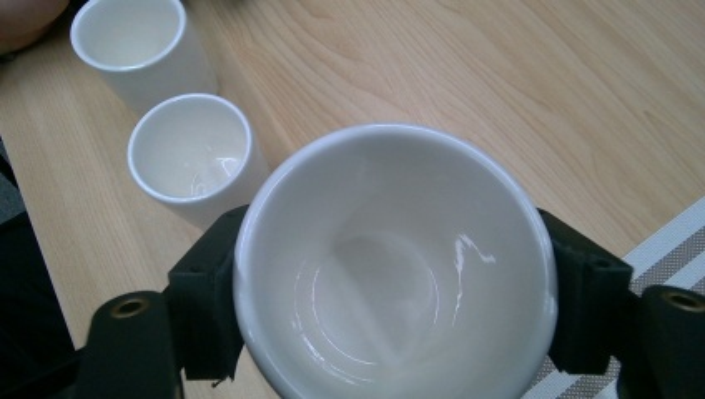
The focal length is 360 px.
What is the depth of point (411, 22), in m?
0.299
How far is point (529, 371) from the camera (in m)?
0.070
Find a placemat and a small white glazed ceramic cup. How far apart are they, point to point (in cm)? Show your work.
Placemat: pixel (667, 260), depth ≈ 23.5 cm
Small white glazed ceramic cup: pixel (133, 35), depth ≈ 21.7 cm
Offset across the image ≈ 36.6 cm
Depth offset = 23.5 - 21.7 = 1.8 cm
Distance = √(offset across the image² + depth offset²) = √(36.6² + 1.8²) = 36.6 cm
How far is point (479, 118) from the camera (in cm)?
26.9
